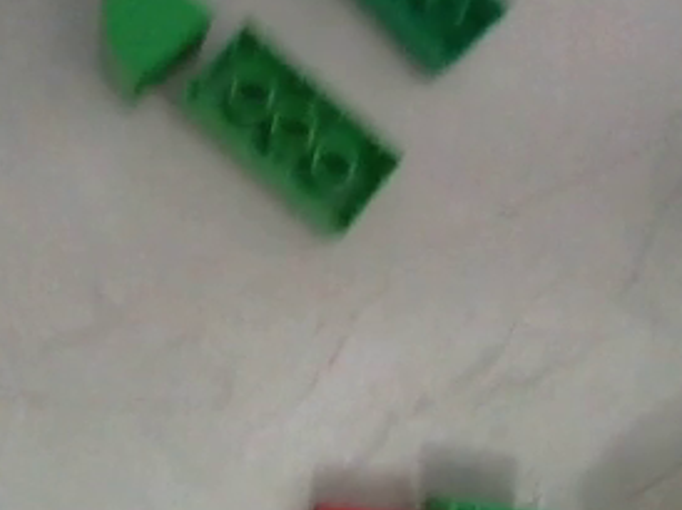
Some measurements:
What's the range from the camera to point (63, 424)?
[A] 13.7 cm
[B] 28.2 cm
[C] 119.8 cm
[D] 58.1 cm
Answer: B
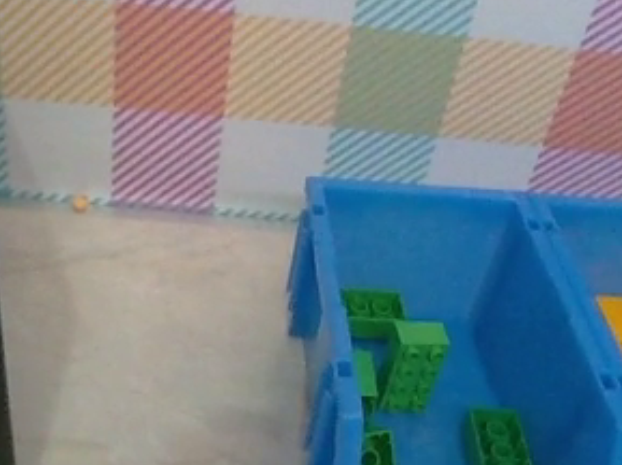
What's the range from the camera to point (330, 106)?
[A] 110.3 cm
[B] 25.7 cm
[C] 67.8 cm
[D] 41.7 cm
Answer: C
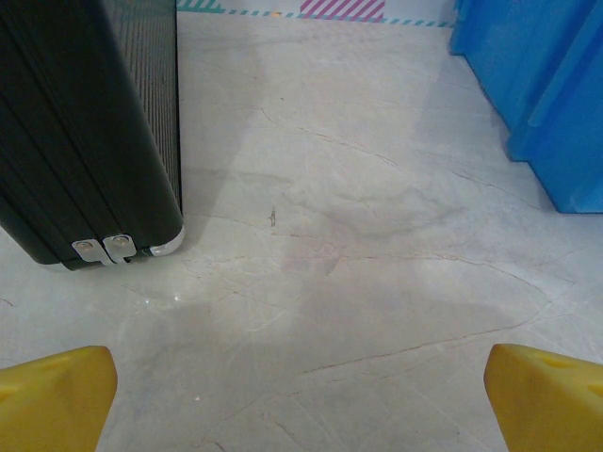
What's the range from the camera to point (583, 374)?
[A] 7.2 cm
[B] 10.5 cm
[C] 3.5 cm
[D] 5.0 cm
Answer: A
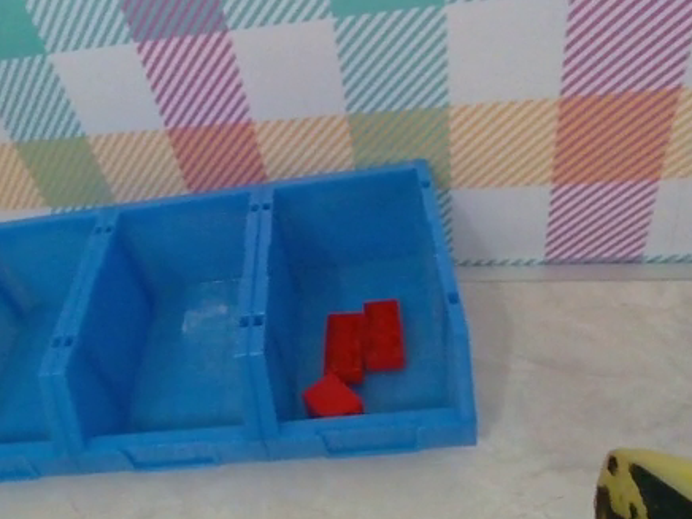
What's the range from the camera to point (270, 332)?
[A] 76.5 cm
[B] 28.8 cm
[C] 46.9 cm
Answer: C
